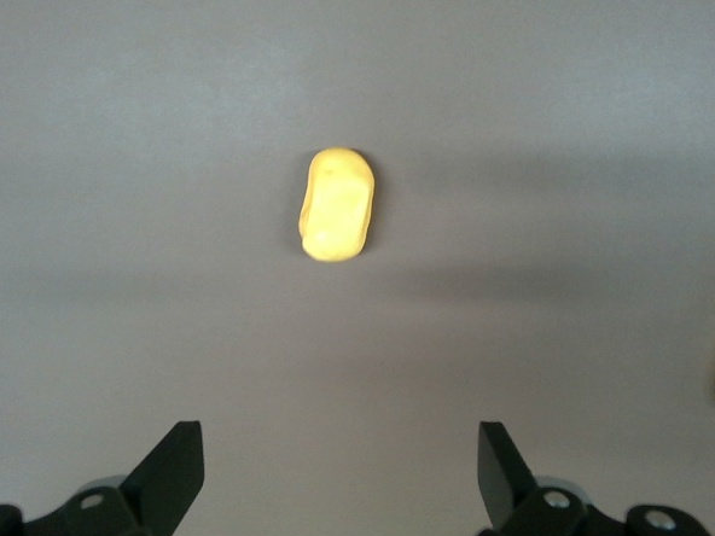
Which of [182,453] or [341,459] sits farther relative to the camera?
[341,459]

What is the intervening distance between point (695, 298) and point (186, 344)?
481 mm

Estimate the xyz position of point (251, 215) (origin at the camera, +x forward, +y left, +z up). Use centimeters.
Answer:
(42.2, 9.4, 4.7)

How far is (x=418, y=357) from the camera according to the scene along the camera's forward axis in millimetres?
449

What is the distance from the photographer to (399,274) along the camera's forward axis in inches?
16.84

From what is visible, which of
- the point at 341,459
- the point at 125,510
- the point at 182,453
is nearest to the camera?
the point at 125,510

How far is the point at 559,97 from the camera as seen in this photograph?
1.239ft

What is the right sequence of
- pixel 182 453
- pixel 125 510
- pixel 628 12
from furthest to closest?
1. pixel 628 12
2. pixel 182 453
3. pixel 125 510

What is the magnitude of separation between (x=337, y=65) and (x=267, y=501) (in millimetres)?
446

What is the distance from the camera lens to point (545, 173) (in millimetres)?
394

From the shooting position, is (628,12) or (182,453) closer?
(182,453)

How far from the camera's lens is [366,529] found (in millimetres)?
509

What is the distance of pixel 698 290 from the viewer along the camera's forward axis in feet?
1.36

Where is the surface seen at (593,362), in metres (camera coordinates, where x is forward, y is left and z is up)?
(0.439, -0.226, -0.091)

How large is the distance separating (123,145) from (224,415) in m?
0.28

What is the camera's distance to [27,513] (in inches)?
20.92

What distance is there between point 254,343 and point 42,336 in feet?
0.70

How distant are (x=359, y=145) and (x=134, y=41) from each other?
202 mm

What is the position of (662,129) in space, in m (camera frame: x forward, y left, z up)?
(0.379, -0.253, 0.115)

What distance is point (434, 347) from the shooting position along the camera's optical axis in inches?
17.51

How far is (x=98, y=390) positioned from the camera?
48.3 centimetres

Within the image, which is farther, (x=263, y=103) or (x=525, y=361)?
(x=525, y=361)

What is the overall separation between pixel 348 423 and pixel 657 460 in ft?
1.05
